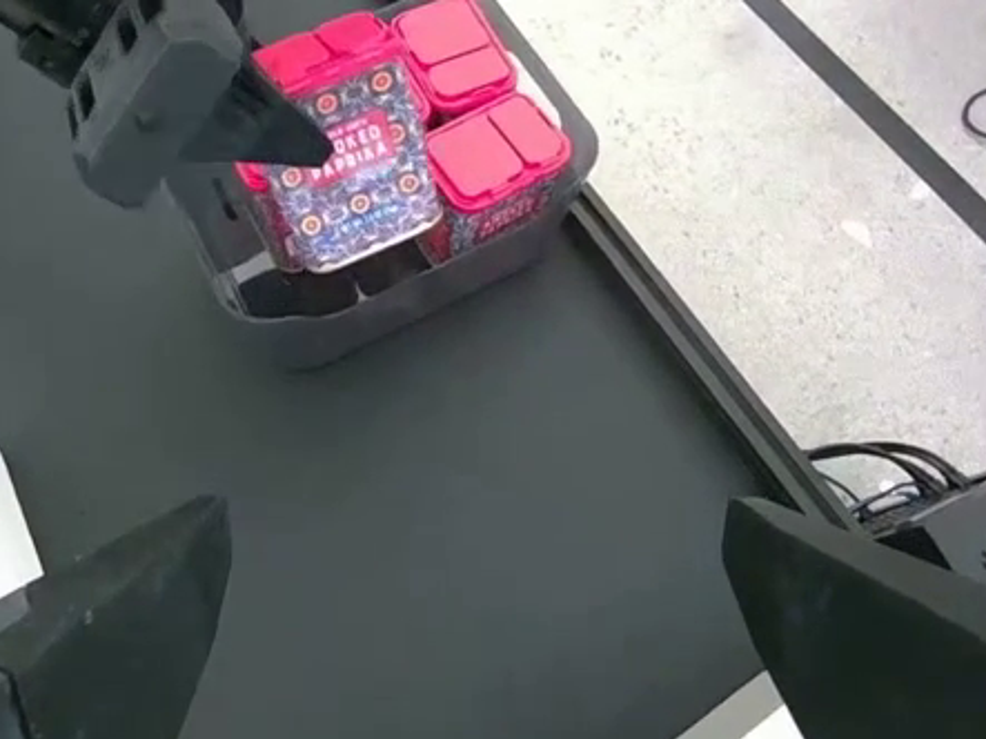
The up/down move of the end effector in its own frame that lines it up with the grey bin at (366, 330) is 4.1 cm down.
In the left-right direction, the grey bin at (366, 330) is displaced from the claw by 3.6 cm to the left.
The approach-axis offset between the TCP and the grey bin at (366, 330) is 27.1 cm.
